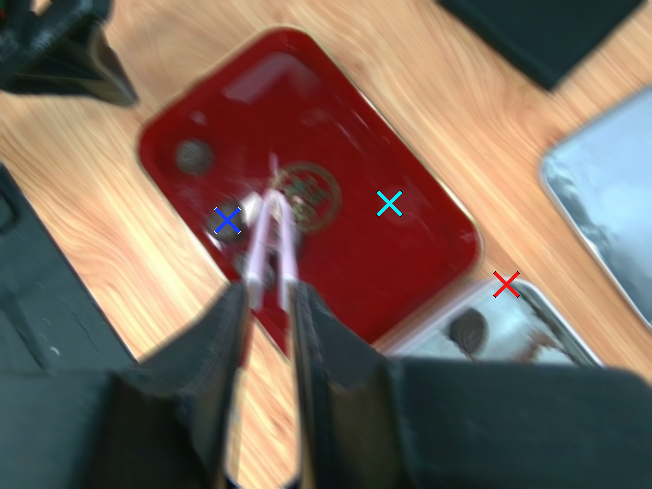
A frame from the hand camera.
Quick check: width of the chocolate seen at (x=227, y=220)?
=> 30 mm
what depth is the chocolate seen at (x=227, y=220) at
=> 324 mm
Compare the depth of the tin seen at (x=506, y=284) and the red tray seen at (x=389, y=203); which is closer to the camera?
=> the tin
